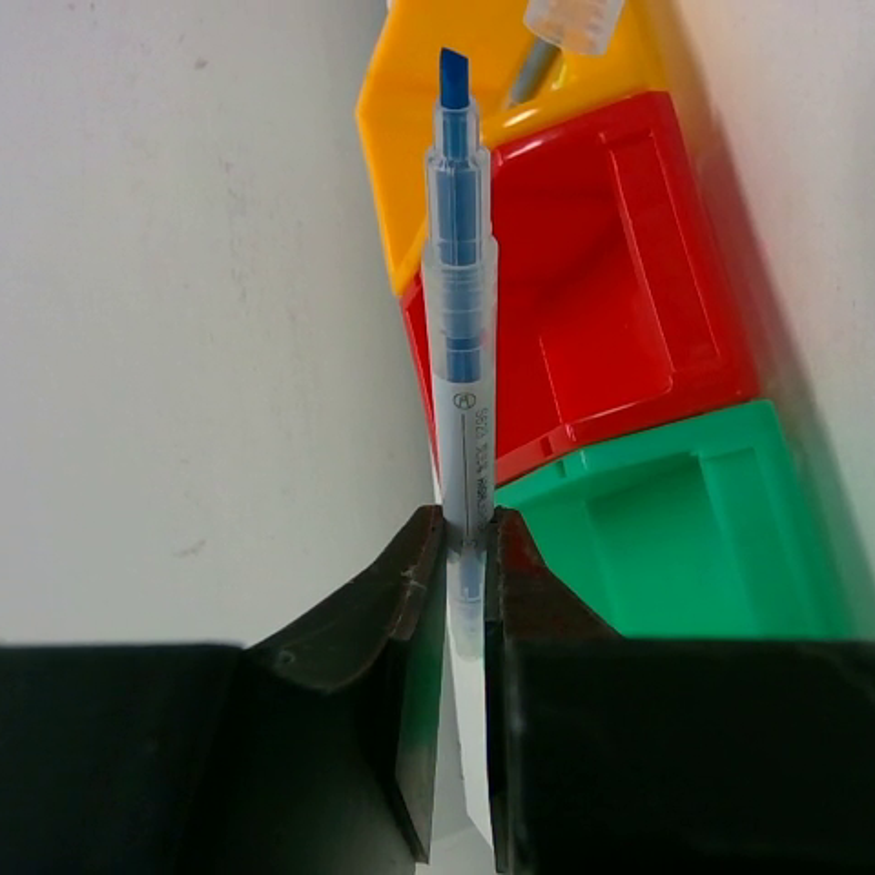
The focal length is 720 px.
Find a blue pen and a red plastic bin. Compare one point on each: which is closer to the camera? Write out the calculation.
Blue pen: pixel (460, 256), depth ≈ 9.1 cm
Red plastic bin: pixel (622, 338), depth ≈ 34.2 cm
Comparison: 9.1 < 34.2
Answer: blue pen
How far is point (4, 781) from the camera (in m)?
0.031
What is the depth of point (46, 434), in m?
0.557
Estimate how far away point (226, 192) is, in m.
0.582
